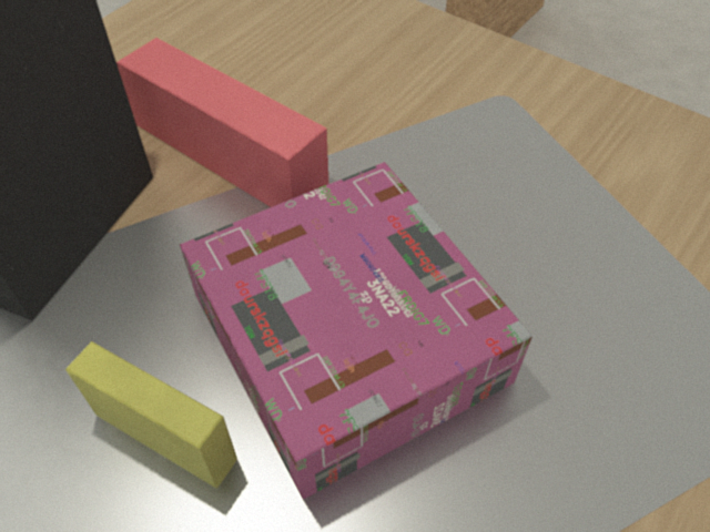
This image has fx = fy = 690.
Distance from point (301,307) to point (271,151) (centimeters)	10.8
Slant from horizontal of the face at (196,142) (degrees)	90
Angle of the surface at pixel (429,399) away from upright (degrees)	0
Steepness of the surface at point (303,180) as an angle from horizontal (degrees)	90
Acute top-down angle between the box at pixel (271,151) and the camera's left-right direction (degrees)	38
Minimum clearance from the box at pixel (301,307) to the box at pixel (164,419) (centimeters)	1.8
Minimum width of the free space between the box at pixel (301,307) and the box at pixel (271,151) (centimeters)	2.2
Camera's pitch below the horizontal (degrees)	52
